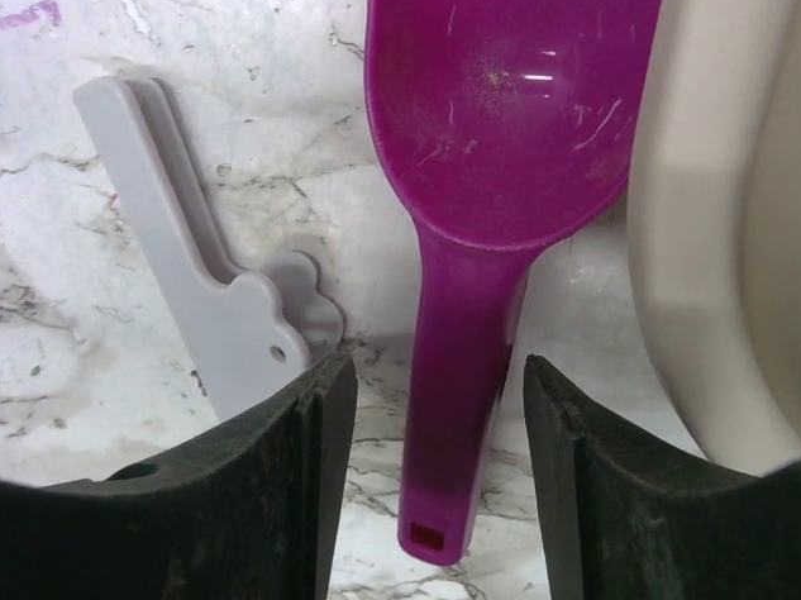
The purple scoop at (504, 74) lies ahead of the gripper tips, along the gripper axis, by 25 mm.
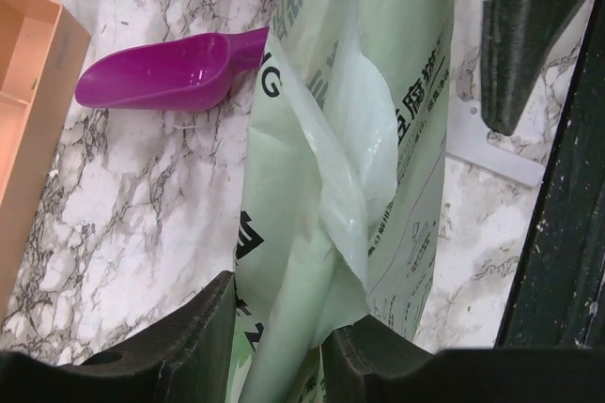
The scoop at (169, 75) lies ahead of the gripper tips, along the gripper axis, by 226 mm.
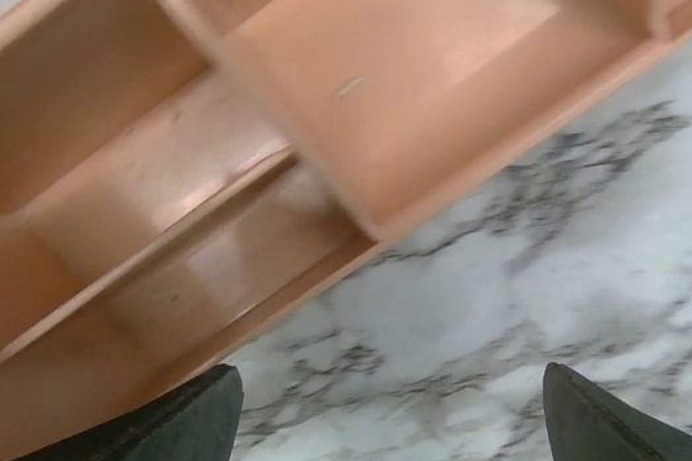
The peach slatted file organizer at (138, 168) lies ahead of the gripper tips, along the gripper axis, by 54 mm.
